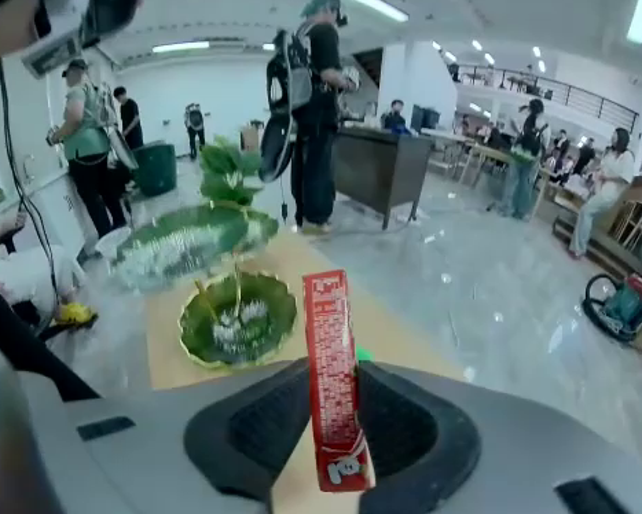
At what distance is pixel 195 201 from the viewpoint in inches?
88.32

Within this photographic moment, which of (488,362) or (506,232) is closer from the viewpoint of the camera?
(488,362)

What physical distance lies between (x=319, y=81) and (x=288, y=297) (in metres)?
1.30

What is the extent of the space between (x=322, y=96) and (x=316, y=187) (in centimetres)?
59.2

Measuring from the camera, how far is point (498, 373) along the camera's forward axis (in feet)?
2.31

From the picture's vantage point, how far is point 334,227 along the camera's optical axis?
1.73 meters

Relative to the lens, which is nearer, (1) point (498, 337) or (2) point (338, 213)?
(1) point (498, 337)

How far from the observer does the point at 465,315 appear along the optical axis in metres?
0.99

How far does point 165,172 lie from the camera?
8.042 ft

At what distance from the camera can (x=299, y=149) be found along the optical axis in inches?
52.31

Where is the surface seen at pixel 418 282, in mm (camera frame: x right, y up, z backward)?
(606, -159, -1210)

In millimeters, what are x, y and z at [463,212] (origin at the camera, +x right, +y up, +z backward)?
(1709, 544, -2154)

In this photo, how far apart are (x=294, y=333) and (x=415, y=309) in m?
0.86

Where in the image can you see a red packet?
(327, 344)

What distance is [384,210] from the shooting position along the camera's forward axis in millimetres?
1613

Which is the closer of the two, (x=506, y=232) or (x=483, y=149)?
(x=506, y=232)

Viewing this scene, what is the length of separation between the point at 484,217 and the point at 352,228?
1768 millimetres

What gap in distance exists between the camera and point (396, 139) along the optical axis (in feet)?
4.20
